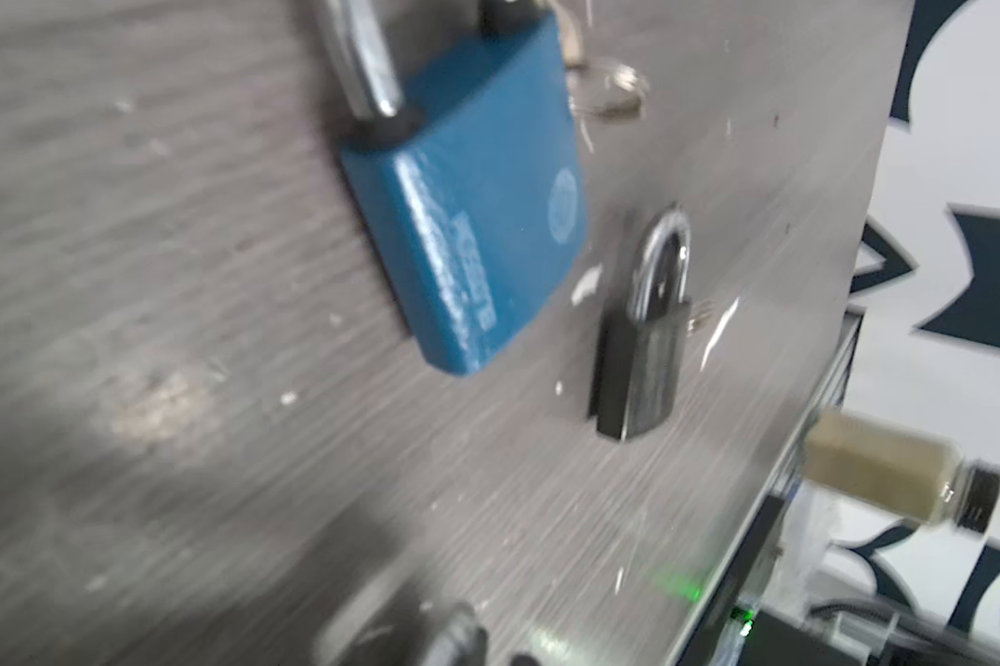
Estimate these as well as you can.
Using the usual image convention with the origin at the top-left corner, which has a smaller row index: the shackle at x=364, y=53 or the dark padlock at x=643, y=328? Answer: The shackle
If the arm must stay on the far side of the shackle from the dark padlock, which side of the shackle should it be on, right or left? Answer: Left
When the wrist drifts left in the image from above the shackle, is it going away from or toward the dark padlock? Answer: Away from
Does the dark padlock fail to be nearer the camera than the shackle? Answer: Yes
